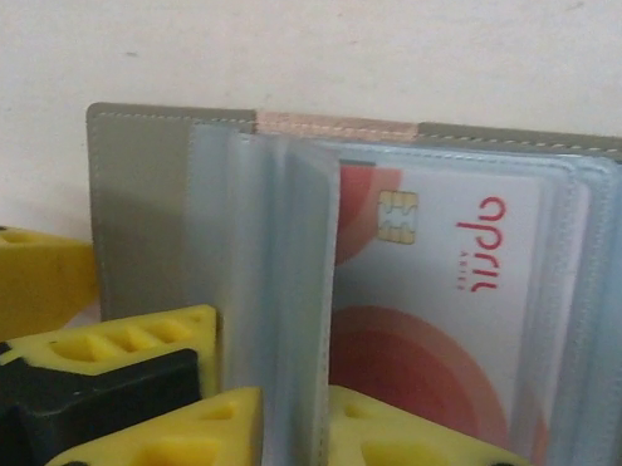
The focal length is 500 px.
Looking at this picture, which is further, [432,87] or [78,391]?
[432,87]

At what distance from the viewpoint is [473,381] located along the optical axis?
105 millimetres

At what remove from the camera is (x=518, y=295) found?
98 millimetres

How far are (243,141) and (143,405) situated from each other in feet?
0.221

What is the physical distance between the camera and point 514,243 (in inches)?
3.83

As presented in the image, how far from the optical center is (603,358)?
0.311 ft

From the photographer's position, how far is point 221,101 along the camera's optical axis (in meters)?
0.137

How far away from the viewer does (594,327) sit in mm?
95

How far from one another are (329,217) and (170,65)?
3.37 inches

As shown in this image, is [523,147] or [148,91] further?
[148,91]

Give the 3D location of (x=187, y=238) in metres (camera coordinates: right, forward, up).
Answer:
(-0.037, 0.148, -0.002)

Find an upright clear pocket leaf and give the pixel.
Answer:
[298, 285]

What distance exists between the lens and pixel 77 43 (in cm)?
16.0

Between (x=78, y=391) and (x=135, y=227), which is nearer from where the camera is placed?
(x=78, y=391)

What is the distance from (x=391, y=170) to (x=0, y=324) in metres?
0.128

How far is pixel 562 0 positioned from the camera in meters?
0.098

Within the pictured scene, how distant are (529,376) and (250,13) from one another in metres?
0.109

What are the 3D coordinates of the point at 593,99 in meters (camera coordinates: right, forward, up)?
(0.054, 0.098, 0.026)

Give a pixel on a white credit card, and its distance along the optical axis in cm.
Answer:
[436,298], 10.5 cm
